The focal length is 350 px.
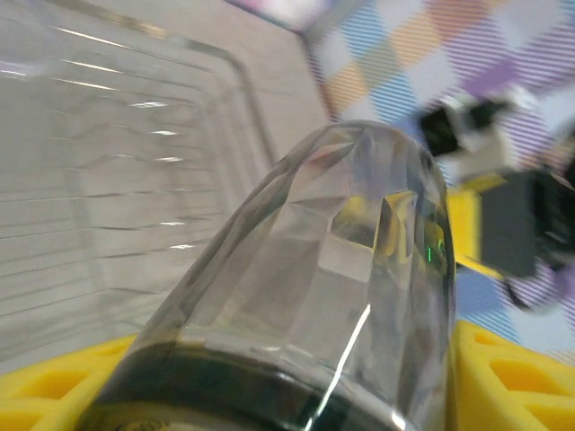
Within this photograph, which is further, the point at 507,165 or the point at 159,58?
the point at 159,58

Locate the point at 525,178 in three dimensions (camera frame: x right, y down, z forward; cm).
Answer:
(12.7, -2.0, 18.2)

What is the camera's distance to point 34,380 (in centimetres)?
6.5

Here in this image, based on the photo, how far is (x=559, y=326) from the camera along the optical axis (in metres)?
0.619

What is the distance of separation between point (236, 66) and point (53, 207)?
1.303ft

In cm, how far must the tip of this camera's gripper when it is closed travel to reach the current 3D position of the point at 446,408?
4.5

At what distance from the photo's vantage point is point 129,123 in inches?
16.59

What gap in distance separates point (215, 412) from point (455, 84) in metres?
0.781

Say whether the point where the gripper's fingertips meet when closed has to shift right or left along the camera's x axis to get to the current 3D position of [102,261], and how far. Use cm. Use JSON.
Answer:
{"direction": "left", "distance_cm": 17.8}

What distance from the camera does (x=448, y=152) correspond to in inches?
10.60

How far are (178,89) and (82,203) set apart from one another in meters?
0.229

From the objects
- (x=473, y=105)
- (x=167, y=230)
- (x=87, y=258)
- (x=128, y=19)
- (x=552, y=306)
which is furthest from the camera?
(x=552, y=306)

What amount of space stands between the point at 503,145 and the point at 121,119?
39.1cm

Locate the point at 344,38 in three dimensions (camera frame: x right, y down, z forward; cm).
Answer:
(14.7, -42.2, 82.8)

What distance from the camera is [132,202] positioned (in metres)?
0.389

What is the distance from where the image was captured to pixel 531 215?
184mm

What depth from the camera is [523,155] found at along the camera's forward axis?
630 millimetres

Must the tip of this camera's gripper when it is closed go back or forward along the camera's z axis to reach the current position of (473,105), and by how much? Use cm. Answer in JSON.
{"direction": "forward", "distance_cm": 15.2}

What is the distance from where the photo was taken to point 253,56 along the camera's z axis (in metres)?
0.663

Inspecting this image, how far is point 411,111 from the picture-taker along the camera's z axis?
749mm

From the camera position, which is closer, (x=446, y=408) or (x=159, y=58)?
(x=446, y=408)

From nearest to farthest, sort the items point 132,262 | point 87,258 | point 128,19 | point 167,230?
point 87,258, point 132,262, point 167,230, point 128,19

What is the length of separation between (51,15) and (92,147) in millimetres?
167

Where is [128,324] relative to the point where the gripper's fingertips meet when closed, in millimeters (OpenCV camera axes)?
(-151, 70, 249)

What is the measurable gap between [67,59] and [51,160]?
13.1 centimetres

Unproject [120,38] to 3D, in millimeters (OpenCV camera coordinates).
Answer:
(-211, -234, 457)

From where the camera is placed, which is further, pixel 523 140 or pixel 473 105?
pixel 523 140
